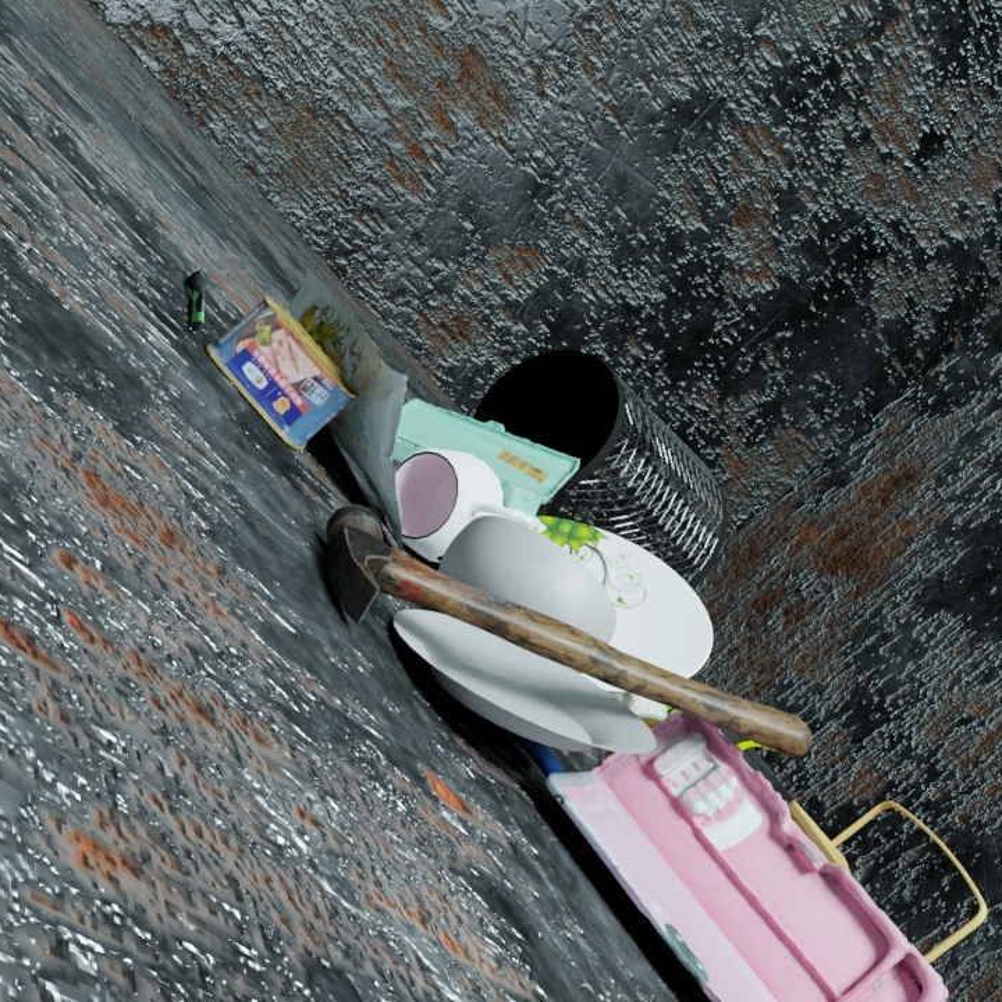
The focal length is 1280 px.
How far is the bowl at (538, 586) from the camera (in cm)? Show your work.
Opposite edges: (444, 552), (616, 623)
Real size parallel to the image plane ≈ 13.0 cm
Size in pixels = √((616 − 444)² + (623 − 552)²) = 186 px
Distance = focal length × real size / size in pixels = 1280 × 13.0 / 186 = 89.5 cm
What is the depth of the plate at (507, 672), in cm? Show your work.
Opposite edges: (395, 631), (655, 745)
Real size parallel to the image plane ≈ 17.0 cm
Size in pixels = √((655 − 395)² + (745 − 631)²) = 284 px
Distance = focal length × real size / size in pixels = 1280 × 17.0 / 284 = 76.6 cm
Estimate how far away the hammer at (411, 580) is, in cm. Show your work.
Opposite edges: (328, 522), (807, 754)
Real size parallel to the image plane ≈ 31.9 cm
Size in pixels = √((807 − 328)² + (754 − 522)²) = 532 px
Distance = focal length × real size / size in pixels = 1280 × 31.9 / 532 = 76.8 cm
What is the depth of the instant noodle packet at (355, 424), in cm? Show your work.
Opposite edges: (308, 276), (400, 539)
Real size parallel to the image plane ≈ 22.2 cm
Size in pixels = √((400 − 308)² + (539 − 276)²) = 279 px
Distance = focal length × real size / size in pixels = 1280 × 22.2 / 279 = 101.8 cm
